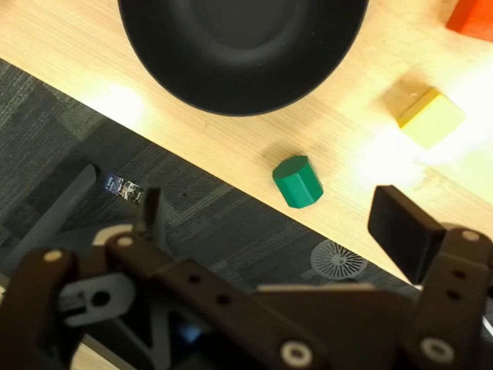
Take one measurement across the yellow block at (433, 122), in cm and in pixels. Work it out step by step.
Real size ≈ 3.7 cm
Edges: (415, 103), (446, 135)
Size in pixels = √((446 − 415)² + (135 − 103)²) = 45 px
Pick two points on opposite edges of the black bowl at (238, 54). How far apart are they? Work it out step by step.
Real size ≈ 14.8 cm
Edges: (139, 57), (342, 57)
Size in pixels = 342 − 139 = 203 px
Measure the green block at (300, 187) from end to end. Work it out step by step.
Real size ≈ 4.9 cm
Edges: (286, 160), (309, 204)
Size in pixels = √((309 − 286)² + (204 − 160)²) = 50 px
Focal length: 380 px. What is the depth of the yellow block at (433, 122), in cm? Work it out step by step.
Distance from the camera = focal length × real size ÷ size in pixels = 380 × 3.7 ÷ 45 = 31.2 cm
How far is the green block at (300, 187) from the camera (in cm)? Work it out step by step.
Distance from the camera = focal length × real size ÷ size in pixels = 380 × 4.9 ÷ 50 = 37.2 cm
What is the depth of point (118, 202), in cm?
153.2
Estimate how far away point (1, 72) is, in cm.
131.7
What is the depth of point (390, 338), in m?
0.077
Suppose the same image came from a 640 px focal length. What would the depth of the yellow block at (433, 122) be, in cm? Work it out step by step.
Distance from the camera = focal length × real size ÷ size in pixels = 640 × 3.7 ÷ 45 = 52.6 cm
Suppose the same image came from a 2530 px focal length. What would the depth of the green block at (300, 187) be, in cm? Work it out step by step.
Distance from the camera = focal length × real size ÷ size in pixels = 2530 × 4.9 ÷ 50 = 247.9 cm
